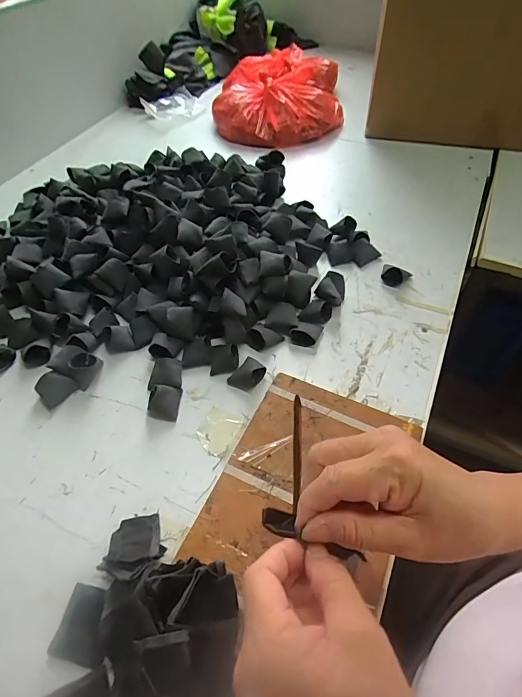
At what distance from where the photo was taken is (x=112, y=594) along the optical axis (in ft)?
1.12

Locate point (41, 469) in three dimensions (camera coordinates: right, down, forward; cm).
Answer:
(-23.9, 13.2, 44.7)

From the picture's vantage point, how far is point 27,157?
1094mm

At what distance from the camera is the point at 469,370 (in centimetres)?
98.6

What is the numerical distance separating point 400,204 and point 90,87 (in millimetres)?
809

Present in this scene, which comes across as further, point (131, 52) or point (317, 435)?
point (131, 52)

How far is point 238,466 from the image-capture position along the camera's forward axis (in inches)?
16.93

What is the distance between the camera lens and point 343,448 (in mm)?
231

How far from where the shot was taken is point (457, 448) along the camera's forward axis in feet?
3.57

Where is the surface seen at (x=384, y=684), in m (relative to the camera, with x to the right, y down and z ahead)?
(0.052, 0.141, 0.170)

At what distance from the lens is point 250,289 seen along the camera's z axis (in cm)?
55.2

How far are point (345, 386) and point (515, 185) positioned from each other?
59.4 cm

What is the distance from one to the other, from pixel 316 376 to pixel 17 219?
0.59 meters

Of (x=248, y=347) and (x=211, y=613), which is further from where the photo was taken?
(x=248, y=347)

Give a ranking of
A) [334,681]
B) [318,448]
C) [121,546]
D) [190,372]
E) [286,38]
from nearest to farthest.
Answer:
[334,681] → [318,448] → [121,546] → [190,372] → [286,38]

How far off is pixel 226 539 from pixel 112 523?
11.8 cm

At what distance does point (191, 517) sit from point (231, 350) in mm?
204

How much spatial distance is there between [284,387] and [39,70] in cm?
102.4

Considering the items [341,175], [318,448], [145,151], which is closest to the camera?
[318,448]

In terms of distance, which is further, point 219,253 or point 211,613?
point 219,253

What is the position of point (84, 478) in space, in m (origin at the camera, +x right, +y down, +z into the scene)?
(-0.189, 0.140, 0.440)

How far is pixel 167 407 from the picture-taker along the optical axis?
47.9 centimetres

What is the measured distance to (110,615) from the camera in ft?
1.09
